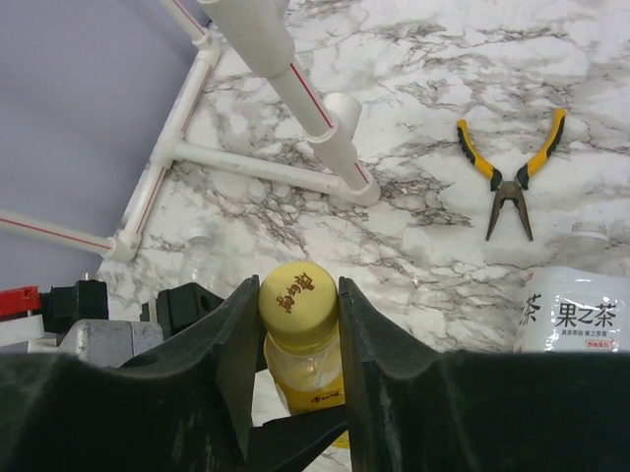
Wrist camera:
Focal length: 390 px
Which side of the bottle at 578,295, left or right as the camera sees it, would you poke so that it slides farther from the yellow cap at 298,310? left
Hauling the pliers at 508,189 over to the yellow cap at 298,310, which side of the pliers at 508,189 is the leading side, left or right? left
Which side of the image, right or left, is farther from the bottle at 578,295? left
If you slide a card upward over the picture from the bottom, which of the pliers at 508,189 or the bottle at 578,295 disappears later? the pliers
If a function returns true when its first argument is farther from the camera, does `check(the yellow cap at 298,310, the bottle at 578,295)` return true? no
